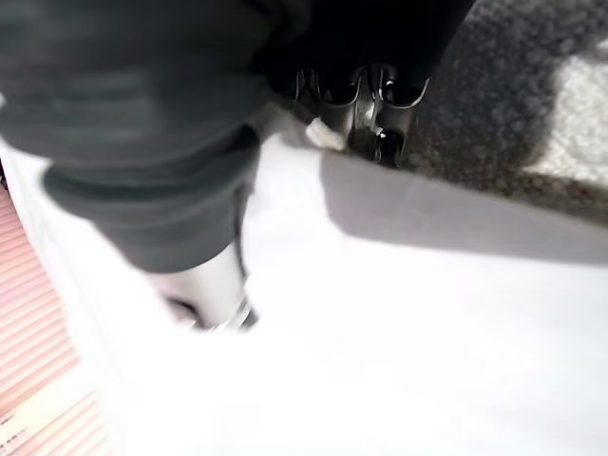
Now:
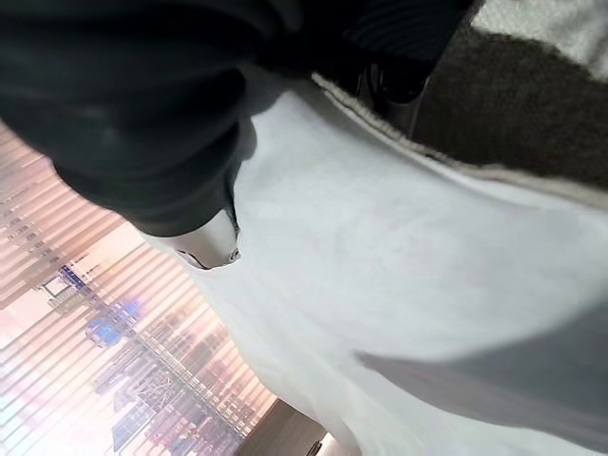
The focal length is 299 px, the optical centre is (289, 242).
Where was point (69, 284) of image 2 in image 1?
out of view
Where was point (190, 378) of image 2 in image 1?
out of view
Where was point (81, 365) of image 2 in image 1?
out of view
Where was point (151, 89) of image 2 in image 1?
moved
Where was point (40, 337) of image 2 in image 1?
out of view
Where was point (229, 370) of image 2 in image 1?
out of view
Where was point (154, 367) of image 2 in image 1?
out of view
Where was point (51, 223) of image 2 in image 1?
out of view
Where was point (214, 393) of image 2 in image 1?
out of view
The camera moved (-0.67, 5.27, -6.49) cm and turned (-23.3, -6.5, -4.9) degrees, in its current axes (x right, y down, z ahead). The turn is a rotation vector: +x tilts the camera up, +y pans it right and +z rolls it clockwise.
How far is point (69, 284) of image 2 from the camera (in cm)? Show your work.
Match in image 1: out of view, so can't triangulate
Depth ≈ 80.2 cm
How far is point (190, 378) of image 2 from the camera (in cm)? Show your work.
Match in image 1: out of view, so can't triangulate
Depth ≈ 89.6 cm
